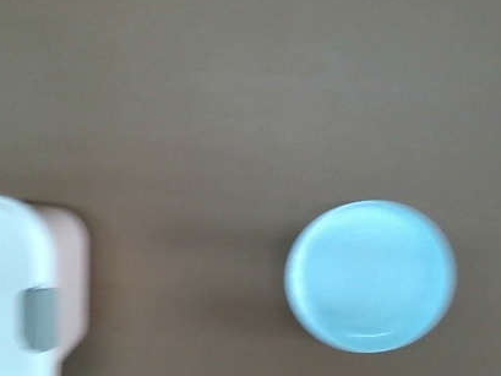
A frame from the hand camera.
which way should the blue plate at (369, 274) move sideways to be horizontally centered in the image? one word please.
left
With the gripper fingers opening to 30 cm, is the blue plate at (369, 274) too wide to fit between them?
no
